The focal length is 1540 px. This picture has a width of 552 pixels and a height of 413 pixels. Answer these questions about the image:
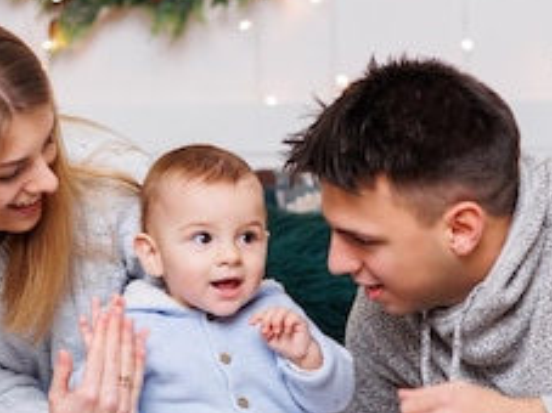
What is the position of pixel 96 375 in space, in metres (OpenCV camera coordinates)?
(-0.21, 0.19, 1.78)

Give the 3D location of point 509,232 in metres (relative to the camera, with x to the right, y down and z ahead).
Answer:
(0.29, 0.03, 1.88)

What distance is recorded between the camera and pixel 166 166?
1.97 metres

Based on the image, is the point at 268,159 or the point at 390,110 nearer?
the point at 390,110

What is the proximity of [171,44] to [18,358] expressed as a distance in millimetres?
1161

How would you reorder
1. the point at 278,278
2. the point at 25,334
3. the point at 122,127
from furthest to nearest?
the point at 122,127 > the point at 278,278 > the point at 25,334

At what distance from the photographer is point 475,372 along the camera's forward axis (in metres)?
1.99

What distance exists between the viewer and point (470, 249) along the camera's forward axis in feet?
6.03

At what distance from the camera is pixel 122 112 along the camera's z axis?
296 centimetres

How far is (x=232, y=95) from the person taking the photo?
10.2 feet

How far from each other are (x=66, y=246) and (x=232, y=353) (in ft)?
0.85

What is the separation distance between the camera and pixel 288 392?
1.94 m

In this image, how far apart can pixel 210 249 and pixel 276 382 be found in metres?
0.19

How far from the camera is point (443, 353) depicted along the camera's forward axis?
6.51 feet

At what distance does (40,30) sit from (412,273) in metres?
1.44

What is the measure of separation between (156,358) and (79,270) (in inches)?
7.6

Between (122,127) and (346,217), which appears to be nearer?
(346,217)

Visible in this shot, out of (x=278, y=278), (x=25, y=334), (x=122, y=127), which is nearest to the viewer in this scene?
(x=25, y=334)

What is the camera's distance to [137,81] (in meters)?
3.08

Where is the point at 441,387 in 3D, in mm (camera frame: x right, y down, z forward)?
(175, 192, 1621)

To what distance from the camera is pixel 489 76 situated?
10.4 ft

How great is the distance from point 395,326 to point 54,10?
4.22 ft
